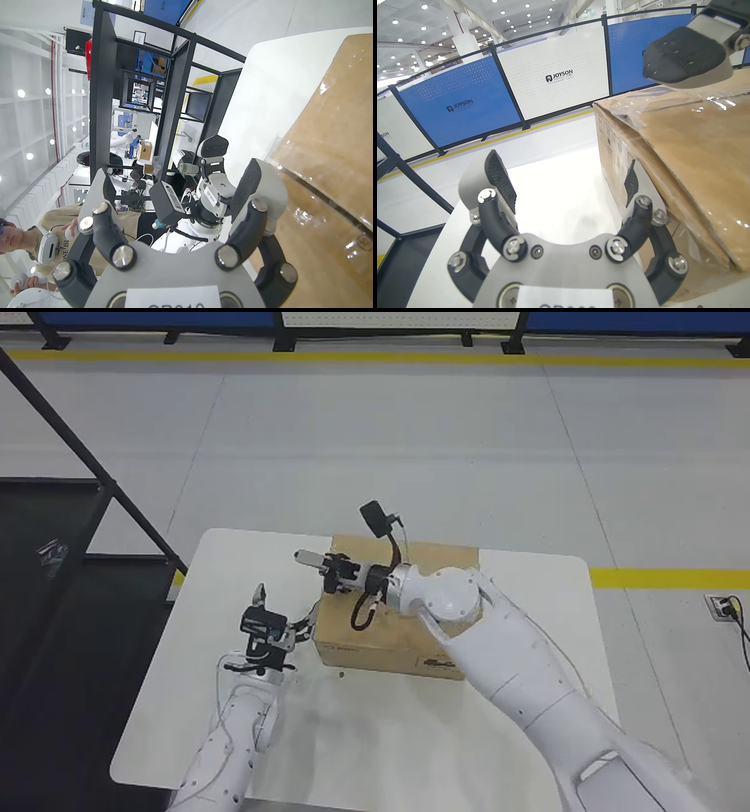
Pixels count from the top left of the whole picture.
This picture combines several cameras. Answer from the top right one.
> What distance is pixel (449, 68) from the camera at?
1.68 meters
> Determine the distance from pixel (588, 77) to pixel (658, 166).
2.30 meters
> Which object has the greater depth, pixel (634, 13) or pixel (416, 216)?
Pixel (634, 13)
> What's the range from the camera to pixel (658, 166)?
0.10 meters
> In this picture, how far from the camera is pixel (484, 141)?
2.21 meters
> How far does pixel (606, 65) lie from the point of view of this shot?
2.02 meters
> Estimate the distance that separates pixel (416, 216) and pixel (634, 13).
3.44 meters
